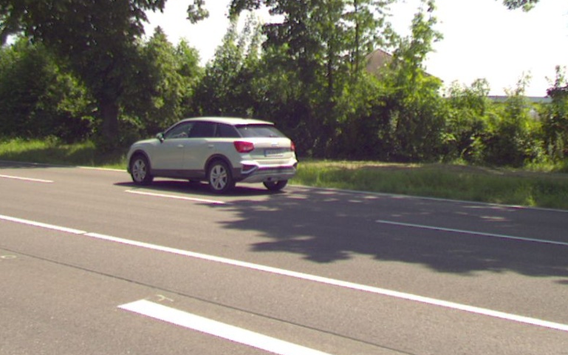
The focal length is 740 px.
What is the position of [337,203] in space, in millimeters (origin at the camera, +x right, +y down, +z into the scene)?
(981, 438, 13521)

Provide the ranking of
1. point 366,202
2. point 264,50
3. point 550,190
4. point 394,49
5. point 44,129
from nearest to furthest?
1. point 366,202
2. point 550,190
3. point 394,49
4. point 264,50
5. point 44,129

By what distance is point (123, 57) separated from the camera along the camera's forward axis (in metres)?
26.6

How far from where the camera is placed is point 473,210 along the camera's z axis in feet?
42.0

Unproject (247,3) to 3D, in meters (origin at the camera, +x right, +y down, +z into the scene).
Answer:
(-1.35, -6.23, 26.73)

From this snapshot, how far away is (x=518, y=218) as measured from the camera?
11608 mm

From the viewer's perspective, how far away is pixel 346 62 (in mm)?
24297

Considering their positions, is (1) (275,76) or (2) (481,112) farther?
(2) (481,112)

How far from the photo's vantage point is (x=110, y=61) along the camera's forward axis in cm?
2622

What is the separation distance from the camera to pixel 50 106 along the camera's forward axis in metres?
35.5

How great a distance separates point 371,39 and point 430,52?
2.18 m

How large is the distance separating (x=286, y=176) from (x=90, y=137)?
69.9 ft

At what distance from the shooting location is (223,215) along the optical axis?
1136cm

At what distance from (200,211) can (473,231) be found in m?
4.23

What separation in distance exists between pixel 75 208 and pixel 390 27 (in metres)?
15.1

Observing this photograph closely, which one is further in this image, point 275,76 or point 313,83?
point 313,83

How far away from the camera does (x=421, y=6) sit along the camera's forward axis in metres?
25.3

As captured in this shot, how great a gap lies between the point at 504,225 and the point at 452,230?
1.30m

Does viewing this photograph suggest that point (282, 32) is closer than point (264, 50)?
Yes

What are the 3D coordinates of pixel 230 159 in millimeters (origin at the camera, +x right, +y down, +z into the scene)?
(-1043, -349, 14258)

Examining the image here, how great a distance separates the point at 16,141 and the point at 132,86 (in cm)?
1157

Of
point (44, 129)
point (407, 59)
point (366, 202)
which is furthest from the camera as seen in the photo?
point (44, 129)

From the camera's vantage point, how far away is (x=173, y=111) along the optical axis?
88.9 feet
